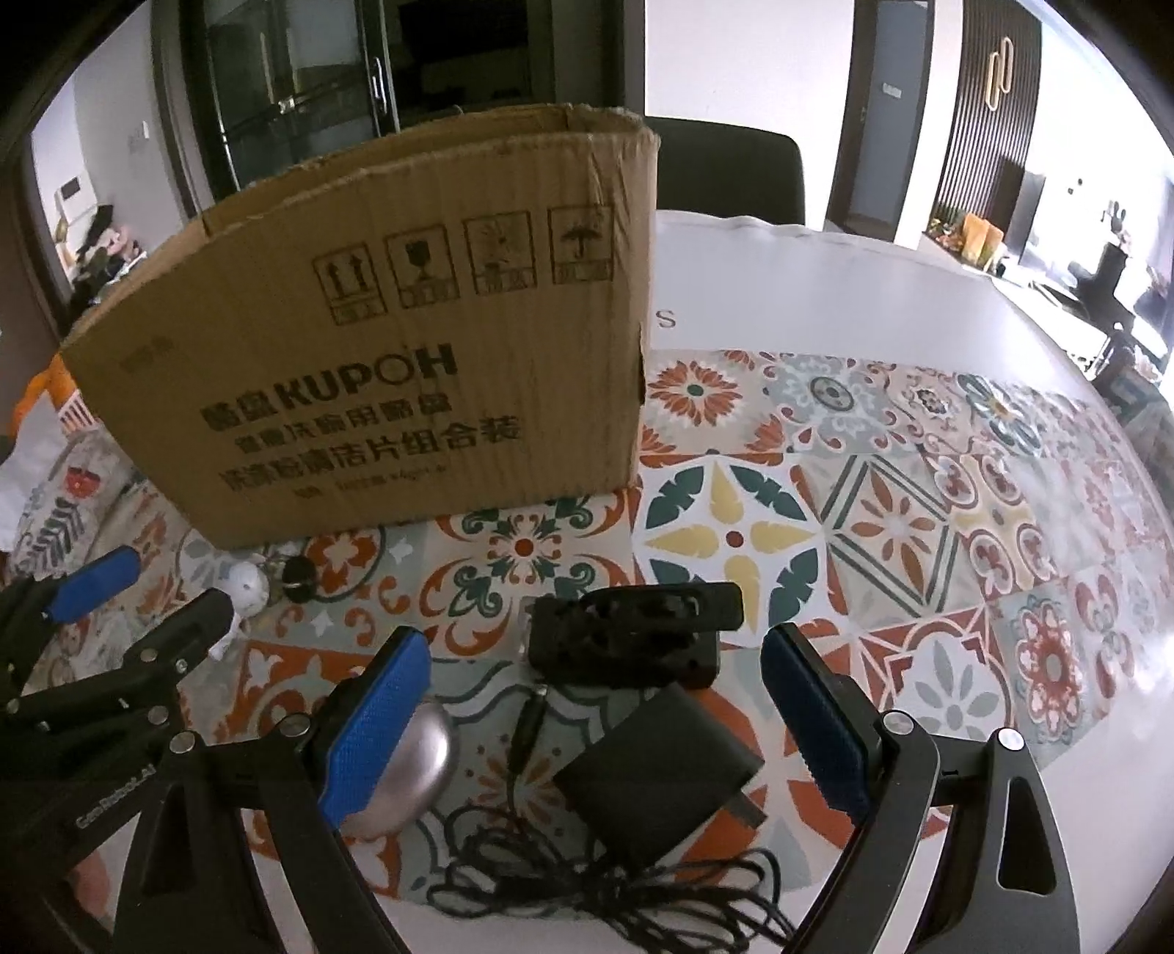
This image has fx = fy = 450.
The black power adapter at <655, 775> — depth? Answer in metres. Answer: 0.114 metres
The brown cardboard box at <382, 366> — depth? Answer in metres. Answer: 0.125 metres
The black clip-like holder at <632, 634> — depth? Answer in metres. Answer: 0.137 metres
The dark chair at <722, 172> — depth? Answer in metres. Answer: 0.527 metres
